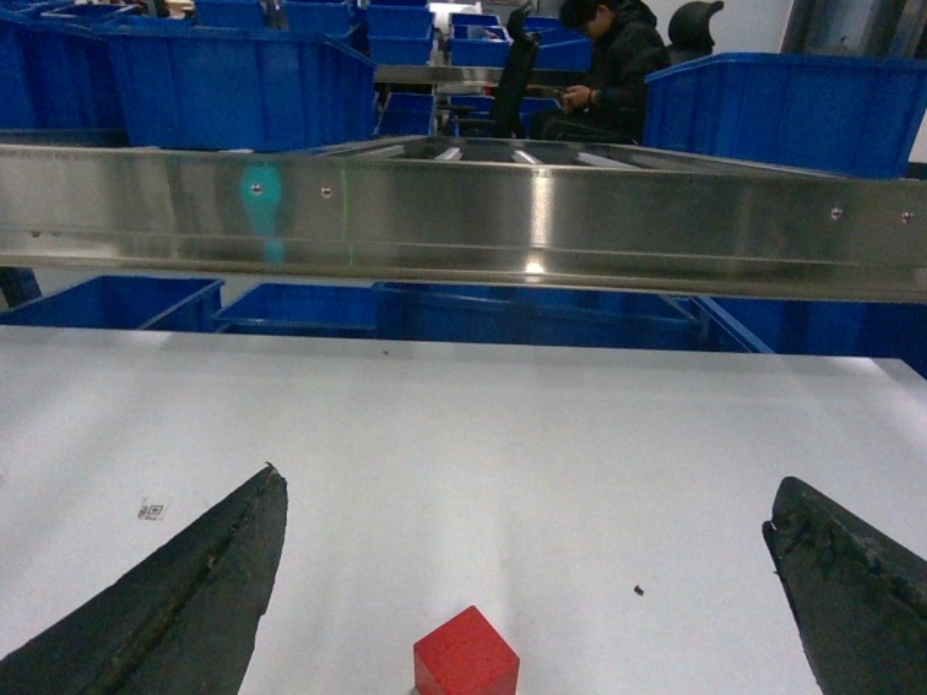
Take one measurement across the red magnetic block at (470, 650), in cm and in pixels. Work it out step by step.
Physical size ≈ 4.3 cm
Opposite edges: (413, 650), (512, 650)
Size in the image = 512 − 413 = 99 px
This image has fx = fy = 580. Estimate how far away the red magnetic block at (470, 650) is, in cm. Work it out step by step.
Distance from the camera = focal length × physical size / size in the image = 580 × 4.3 / 99 = 25.2 cm
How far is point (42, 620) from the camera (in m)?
0.31
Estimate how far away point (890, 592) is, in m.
0.07
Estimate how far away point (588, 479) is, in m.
0.41
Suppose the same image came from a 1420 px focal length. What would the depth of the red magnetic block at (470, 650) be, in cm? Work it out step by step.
Distance from the camera = focal length × physical size / size in the image = 1420 × 4.3 / 99 = 61.7 cm
